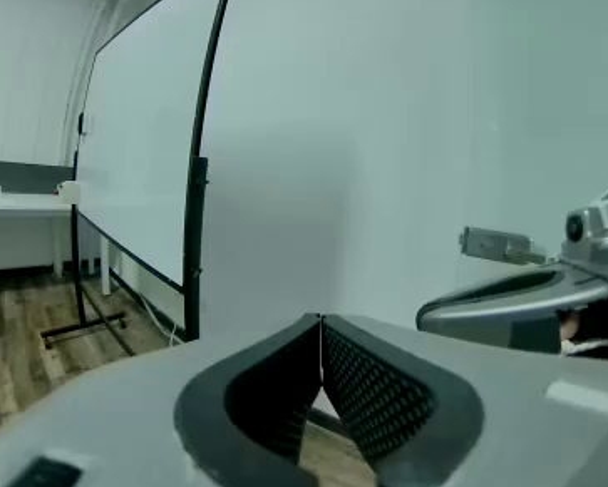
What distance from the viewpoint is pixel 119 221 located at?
77.6cm

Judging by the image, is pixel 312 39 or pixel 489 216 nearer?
pixel 489 216

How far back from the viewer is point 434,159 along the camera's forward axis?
0.723m

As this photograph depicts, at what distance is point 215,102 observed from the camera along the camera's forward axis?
4.028 feet

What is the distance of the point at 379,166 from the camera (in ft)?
2.698

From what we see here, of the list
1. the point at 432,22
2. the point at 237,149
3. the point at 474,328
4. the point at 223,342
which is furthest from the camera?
the point at 237,149

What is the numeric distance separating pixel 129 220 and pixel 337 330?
0.851 m

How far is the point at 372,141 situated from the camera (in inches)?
32.22

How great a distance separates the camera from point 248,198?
115.5 cm

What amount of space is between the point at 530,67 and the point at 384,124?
0.537m

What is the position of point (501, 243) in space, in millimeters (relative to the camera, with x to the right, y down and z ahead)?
(589, 22, 641)

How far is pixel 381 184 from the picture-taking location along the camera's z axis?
32.71 inches

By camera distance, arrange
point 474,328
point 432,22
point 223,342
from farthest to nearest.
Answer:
point 432,22, point 474,328, point 223,342

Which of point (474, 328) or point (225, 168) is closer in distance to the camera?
point (474, 328)

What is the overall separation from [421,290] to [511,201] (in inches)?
16.11

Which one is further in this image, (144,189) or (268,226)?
(268,226)

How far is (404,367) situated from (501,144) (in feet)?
2.793

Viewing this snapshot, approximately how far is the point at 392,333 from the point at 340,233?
0.853 m

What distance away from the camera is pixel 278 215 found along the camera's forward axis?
107.4 cm

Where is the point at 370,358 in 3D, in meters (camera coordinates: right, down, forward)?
(0.021, 0.039, 0.080)

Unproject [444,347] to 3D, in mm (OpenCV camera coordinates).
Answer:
(46, 36, 77)

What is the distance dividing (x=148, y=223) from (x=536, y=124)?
119.3cm

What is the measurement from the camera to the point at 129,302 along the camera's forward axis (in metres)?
1.884
